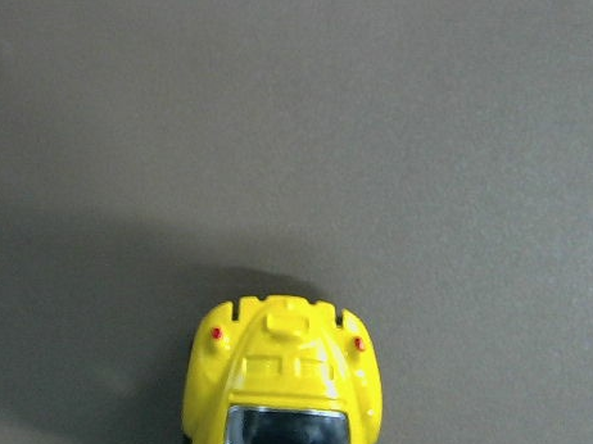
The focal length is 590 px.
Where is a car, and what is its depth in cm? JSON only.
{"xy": [283, 409], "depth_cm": 12.5}
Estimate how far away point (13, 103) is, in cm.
14.6
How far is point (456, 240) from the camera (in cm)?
14.8
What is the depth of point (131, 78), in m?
0.14
